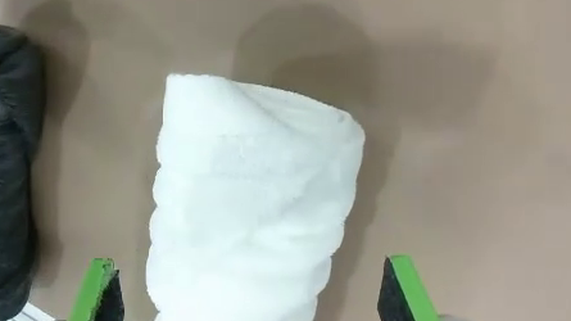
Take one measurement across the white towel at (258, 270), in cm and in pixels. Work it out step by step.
Real size: about 7.6 cm
Endpoints: (148, 255), (327, 281)
Size in pixels = sqrt((327 - 148)^2 + (281 - 255)^2) = 181 px
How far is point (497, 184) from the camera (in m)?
0.20
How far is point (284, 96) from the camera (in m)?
0.18
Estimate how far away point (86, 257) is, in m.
0.29
